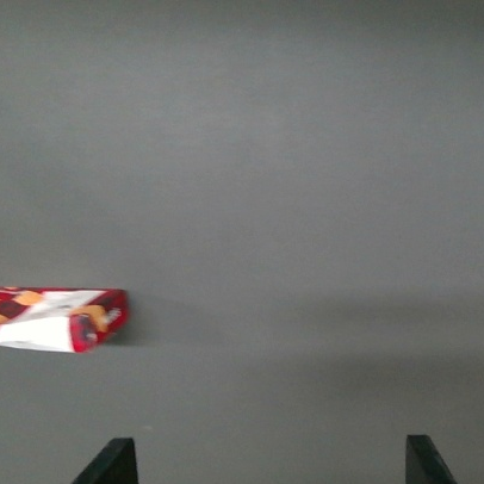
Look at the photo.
(1) how far is the red cookie box at (18, 318) off the gripper centerline, left or right (centimetres)?
Solution: left 28.8
(2) Along the gripper's pointing direction, how far is the fingertip plane from the red cookie box at (18, 318) (centimetres)? Number only.
Solution: 32.8
